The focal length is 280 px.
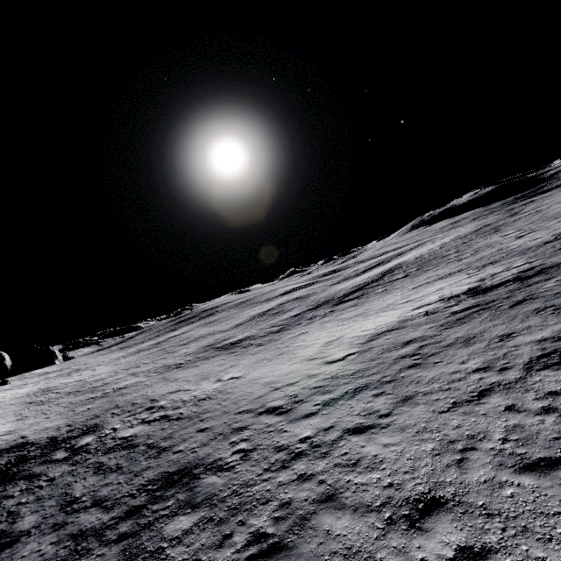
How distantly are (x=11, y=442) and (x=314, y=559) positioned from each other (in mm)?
26287

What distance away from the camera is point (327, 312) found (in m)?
30.3

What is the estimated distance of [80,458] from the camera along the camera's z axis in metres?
14.9

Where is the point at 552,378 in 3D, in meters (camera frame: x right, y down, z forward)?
(7.47, 2.68, 7.70)

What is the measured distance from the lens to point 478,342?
1130cm

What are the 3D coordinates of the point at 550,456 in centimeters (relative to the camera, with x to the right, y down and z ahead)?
(540, 352, 562)

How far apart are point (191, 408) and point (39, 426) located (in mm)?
15821

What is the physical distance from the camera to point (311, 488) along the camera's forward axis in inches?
286

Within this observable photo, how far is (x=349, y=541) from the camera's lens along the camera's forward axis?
558cm

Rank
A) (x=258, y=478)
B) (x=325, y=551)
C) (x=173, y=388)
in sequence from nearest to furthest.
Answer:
(x=325, y=551)
(x=258, y=478)
(x=173, y=388)

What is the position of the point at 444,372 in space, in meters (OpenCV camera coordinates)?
(5.91, 3.30, 10.09)

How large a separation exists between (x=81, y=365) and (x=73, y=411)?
163 ft

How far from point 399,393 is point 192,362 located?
2297cm

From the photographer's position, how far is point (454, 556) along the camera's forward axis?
183 inches

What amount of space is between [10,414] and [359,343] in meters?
35.2

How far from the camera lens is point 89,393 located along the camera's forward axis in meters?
28.8

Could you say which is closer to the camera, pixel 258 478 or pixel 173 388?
pixel 258 478

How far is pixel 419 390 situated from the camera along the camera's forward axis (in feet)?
31.5

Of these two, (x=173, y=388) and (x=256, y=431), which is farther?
(x=173, y=388)

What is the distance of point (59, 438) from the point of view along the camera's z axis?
61.6 feet

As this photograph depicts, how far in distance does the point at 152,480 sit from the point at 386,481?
8865mm

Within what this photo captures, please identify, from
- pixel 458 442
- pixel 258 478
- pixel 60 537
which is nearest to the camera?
pixel 458 442

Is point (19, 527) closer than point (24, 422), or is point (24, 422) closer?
point (19, 527)
